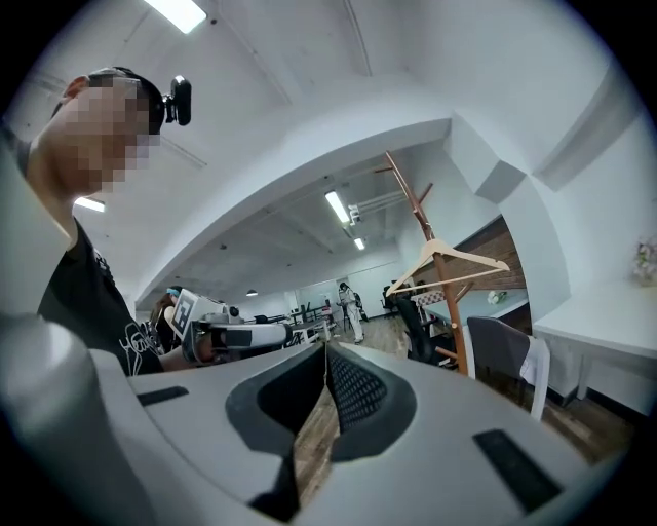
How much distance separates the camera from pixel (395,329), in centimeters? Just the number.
380.2

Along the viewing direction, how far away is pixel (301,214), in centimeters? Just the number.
358.8

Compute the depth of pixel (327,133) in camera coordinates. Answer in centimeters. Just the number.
103.6

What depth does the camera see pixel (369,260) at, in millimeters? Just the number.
5476

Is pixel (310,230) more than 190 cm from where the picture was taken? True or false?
true

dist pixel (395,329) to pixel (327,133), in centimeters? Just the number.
434.8

